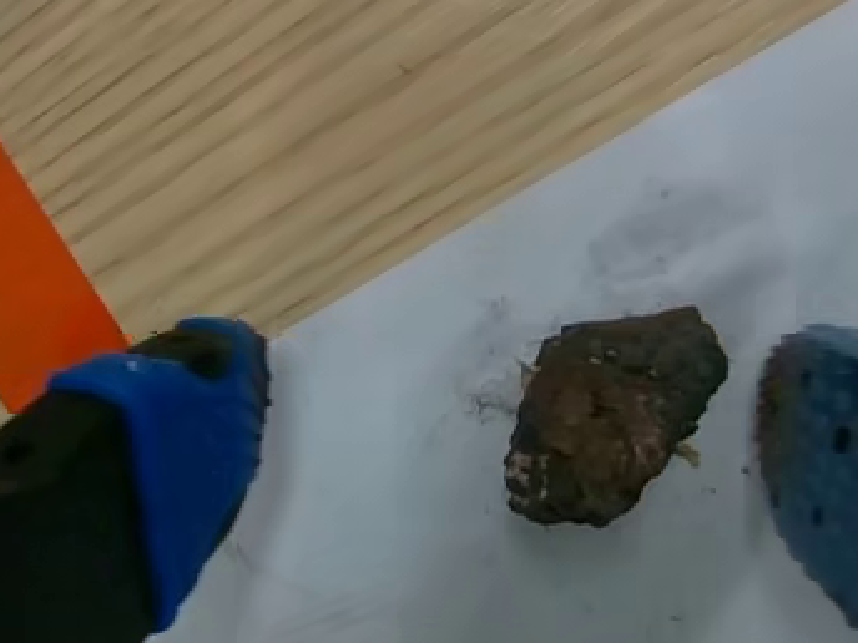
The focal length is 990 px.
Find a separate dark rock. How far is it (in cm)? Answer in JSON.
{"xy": [622, 390], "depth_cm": 10.2}
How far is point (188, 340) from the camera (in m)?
0.12
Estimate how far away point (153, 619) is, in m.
0.11
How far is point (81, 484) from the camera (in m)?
0.09
